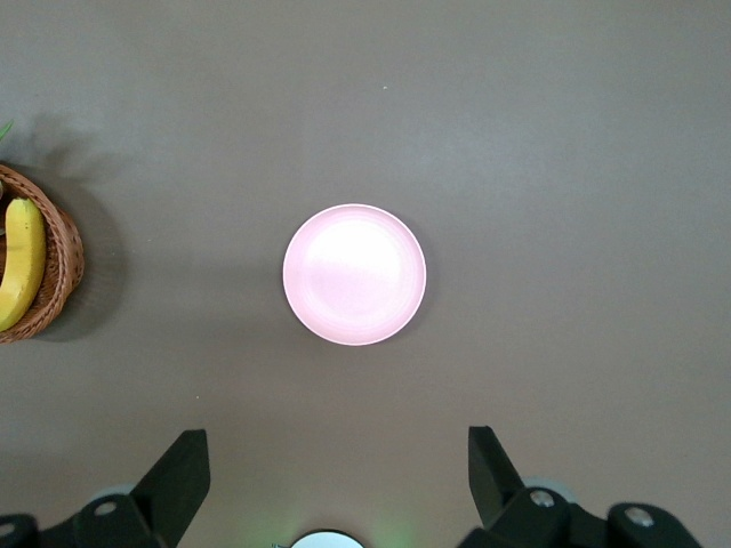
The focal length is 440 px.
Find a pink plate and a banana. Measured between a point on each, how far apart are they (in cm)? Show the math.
Pink plate: pixel (355, 274), depth: about 62.4 cm
Banana: pixel (21, 262), depth: about 58.8 cm
Gap across the image: about 44.9 cm
Depth gap = 62.4 - 58.8 = 3.6 cm
Distance = sqrt(gap across the image^2 + depth gap^2) = sqrt(44.9^2 + 3.6^2) = 45.0 cm
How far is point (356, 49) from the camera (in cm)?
58.5
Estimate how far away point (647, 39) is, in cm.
56.9
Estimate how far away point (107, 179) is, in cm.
62.4
